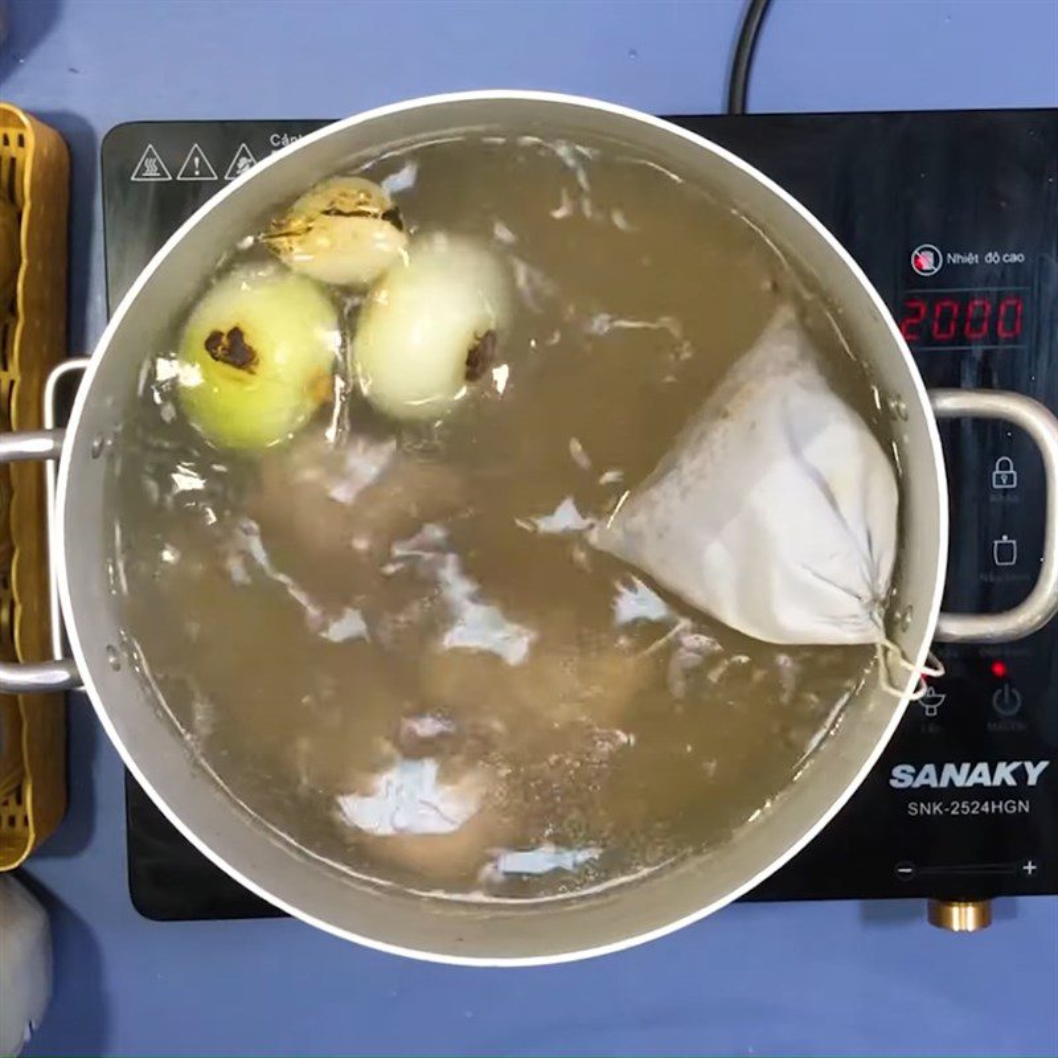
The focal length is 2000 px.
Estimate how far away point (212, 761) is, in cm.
73.2
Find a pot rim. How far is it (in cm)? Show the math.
Location: (324, 135)
Edges: (60, 525), (946, 512)
Size in the image = √((946 - 60)² + (525 - 512)²) = 886 px
Actual size ≈ 28.4 cm
Depth = focal length · actual size / size in the image = 2000 · 28.4 / 886 = 64.1 cm
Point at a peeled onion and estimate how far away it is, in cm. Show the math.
Location: (430, 327)
Edges: (385, 411), (475, 244)
Size in the image = √((475 - 385)² + (411 - 244)²) = 190 px
Actual size ≈ 6.8 cm
Depth = focal length · actual size / size in the image = 2000 · 6.8 / 190 = 71.6 cm
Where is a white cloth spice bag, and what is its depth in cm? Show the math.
Location: (771, 505)
Edges: (774, 318), (787, 643)
Size in the image = √((787 - 774)² + (643 - 318)²) = 325 px
Actual size ≈ 11.4 cm
Depth = focal length · actual size / size in the image = 2000 · 11.4 / 325 = 70.2 cm
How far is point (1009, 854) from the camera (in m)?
0.780
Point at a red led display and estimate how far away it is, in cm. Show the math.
Location: (962, 319)
Edges: (899, 319), (1024, 318)
Size in the image = √((1024 - 899)² + (319 - 318)²) = 125 px
Actual size ≈ 4.7 cm
Depth = focal length · actual size / size in the image = 2000 · 4.7 / 125 = 75.2 cm
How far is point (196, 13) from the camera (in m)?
0.772
